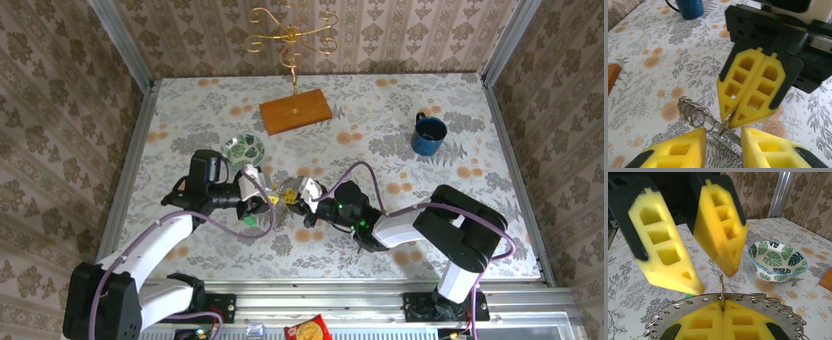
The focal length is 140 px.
<question>Depth check: which is nearer the camera, the spot at pixel (609,244) or the spot at pixel (679,240)?</question>
<answer>the spot at pixel (679,240)</answer>
<question>Please report the distance between the lens and the bowl at (778,259).</question>
<answer>33.6 centimetres</answer>
<question>Now find how far the spot at pixel (679,240) is from the bowl at (778,259).</question>
<answer>30.7 centimetres</answer>
<question>Do you think the spot at pixel (822,325) or the spot at pixel (616,236) is closer to the camera?</question>
<answer>the spot at pixel (822,325)</answer>
<question>Range to the spot at pixel (779,293)?</question>
<answer>27.4 centimetres</answer>
<question>Depth reading at the spot at pixel (824,243)?</question>
<answer>48.7 centimetres</answer>
<question>For this image, determine the depth of the spot at pixel (681,238).</question>
<answer>7.9 centimetres</answer>
